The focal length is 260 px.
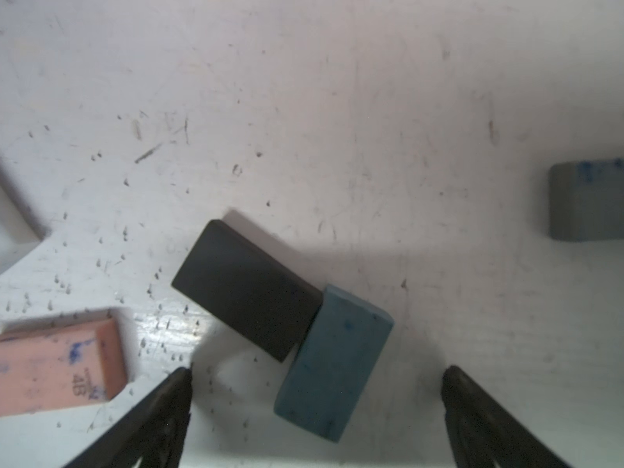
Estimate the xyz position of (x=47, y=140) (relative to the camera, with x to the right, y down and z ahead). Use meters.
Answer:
(-0.092, -0.030, 0.093)

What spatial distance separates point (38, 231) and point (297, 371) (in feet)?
0.334

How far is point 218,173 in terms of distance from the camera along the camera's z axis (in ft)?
0.305

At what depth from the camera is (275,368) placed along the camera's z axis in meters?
0.098

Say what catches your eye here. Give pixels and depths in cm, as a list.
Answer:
- pink eraser [43,373]: 9.0 cm
- grey eraser [614,202]: 8.3 cm
- black eraser [245,288]: 8.9 cm
- blue eraser [330,365]: 8.8 cm

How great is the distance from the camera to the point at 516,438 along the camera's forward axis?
6.3 cm

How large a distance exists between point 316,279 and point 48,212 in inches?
3.83

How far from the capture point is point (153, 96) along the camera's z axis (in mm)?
91

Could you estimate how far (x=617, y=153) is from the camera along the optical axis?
90 millimetres

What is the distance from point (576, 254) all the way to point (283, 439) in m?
0.125

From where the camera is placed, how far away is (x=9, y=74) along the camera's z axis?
0.092 meters

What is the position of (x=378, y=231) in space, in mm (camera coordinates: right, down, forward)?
(24, -1, 94)

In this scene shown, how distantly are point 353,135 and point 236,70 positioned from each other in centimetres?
4.5

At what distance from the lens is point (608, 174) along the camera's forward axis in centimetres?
8.2

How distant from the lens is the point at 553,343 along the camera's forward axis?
95 mm
